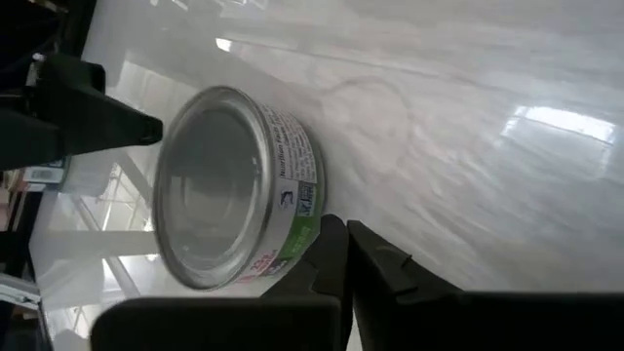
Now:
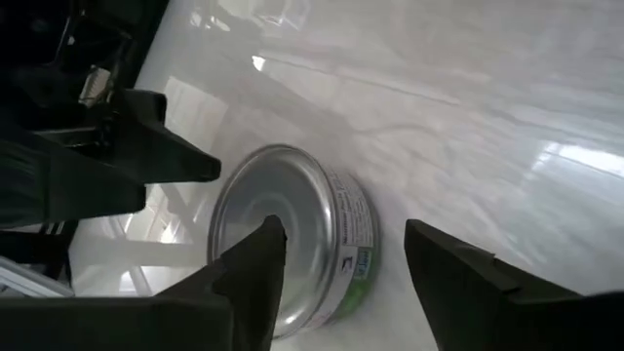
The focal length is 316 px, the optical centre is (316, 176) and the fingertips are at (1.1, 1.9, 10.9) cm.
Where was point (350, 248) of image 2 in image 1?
[289, 181]
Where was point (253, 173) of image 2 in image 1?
[192, 125]
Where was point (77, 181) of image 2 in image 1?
out of view
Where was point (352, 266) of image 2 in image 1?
[293, 202]
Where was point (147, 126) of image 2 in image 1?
[79, 90]
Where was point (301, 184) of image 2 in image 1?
[241, 131]
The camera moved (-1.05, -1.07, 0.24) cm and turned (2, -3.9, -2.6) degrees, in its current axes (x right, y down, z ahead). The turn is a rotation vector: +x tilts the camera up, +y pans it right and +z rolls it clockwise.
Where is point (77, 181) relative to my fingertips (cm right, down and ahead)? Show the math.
Match in image 1: out of view, so can't triangulate
Estimated depth: about 11.5 cm
Right of the camera = (x - centre x) * depth / focal length = (77 - 316) * 11.5 / 316 = -8.7 cm
Down from the camera = (y - centre y) * depth / focal length = (181 - 176) * 11.5 / 316 = 0.2 cm
Offset = (right, down, depth) - fingertips = (-8.7, 0.2, 11.5) - (1.1, 1.9, 10.9) = (-9.8, -1.7, 0.6) cm
If I closed now, would that point be between the fingertips? no
